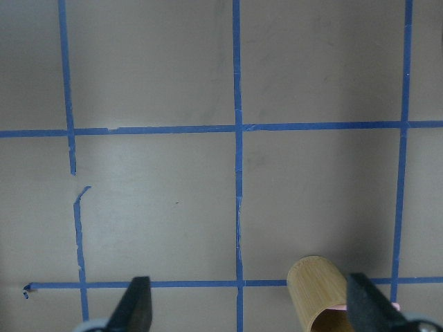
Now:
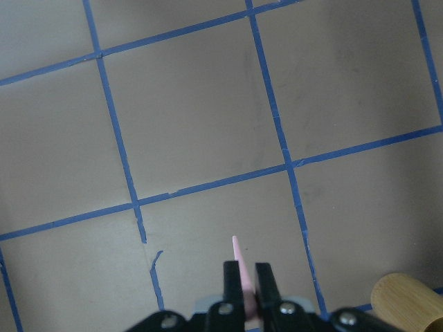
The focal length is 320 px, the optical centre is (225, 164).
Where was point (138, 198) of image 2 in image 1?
[75, 126]
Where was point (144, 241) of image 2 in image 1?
[73, 173]
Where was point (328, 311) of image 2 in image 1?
[244, 279]
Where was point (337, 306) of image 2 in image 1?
[254, 276]
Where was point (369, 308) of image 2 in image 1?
[284, 284]
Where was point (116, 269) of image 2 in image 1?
[39, 195]
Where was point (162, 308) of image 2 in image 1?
[79, 243]
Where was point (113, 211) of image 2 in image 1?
[45, 134]
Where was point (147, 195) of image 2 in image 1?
[84, 126]
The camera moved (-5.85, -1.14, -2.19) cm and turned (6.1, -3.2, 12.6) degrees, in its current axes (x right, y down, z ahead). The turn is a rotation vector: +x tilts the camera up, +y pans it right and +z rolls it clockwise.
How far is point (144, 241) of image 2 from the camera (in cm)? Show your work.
Same point in image 1: (73, 173)
Lens distortion: small
With the camera's turn undone = (73, 173) rotated by (-6.1, 3.2, -12.6) degrees = (102, 237)
Parallax in x = 102 - 144 = -42 px
Pixels from centre = 102 - 225 = -123 px
Depth = (focal length * move right - pixels from centre * move ahead) / parallax = (320 * (-5.85) - (-123) * (-2.19)) / (-42) = (-1872 - 269.37) / (-42) = -2141.37 / (-42) = 51.0 cm
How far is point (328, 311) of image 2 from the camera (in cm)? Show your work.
Same point in image 1: (244, 279)
Lens distortion: small
With the camera's turn undone = (244, 279) rotated by (-6.1, 3.2, -12.6) degrees = (293, 310)
Parallax in x = 293 - 328 = -35 px
Pixels from centre = 293 - 225 = 68 px
Depth = (focal length * move right - pixels from centre * move ahead) / parallax = (320 * (-5.85) - 68 * (-2.19)) / (-35) = (-1872 - (-148.92)) / (-35) = -1723.08 / (-35) = 49.2 cm
